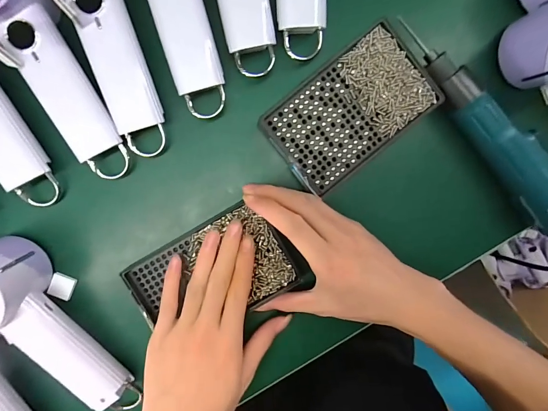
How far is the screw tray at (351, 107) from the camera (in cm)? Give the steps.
Edges: (285, 159), (415, 57)
Physical size ≈ 14.6 cm
Size in the image = sqrt((415 - 285)^2 + (159 - 57)^2) = 165 px
Focal length ≈ 320 px
Distance = focal length * physical size / size in the image = 320 * 14.6 / 165 = 28.3 cm
